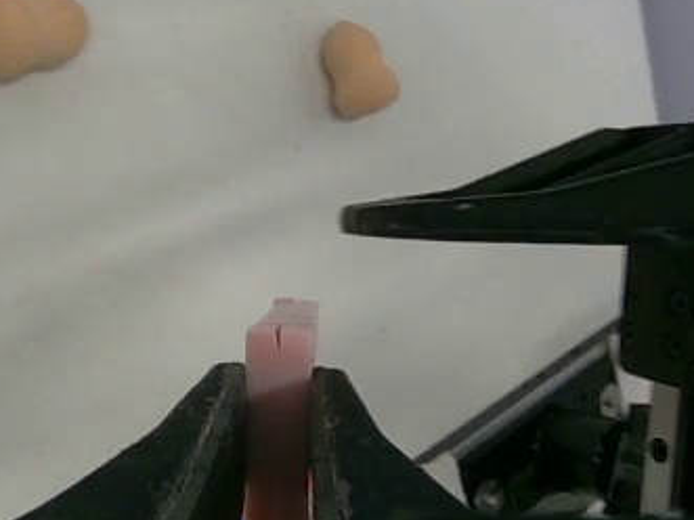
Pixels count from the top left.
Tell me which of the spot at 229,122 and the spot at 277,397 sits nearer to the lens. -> The spot at 277,397 is closer to the camera.
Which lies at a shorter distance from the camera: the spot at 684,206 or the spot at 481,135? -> It looks like the spot at 684,206 is nearer.
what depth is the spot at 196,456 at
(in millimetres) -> It's 98 mm away.
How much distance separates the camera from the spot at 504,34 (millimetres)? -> Close to 597 mm.
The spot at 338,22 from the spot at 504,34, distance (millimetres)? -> The distance is about 159 mm.
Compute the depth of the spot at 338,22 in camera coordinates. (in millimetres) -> Depth: 492 mm.
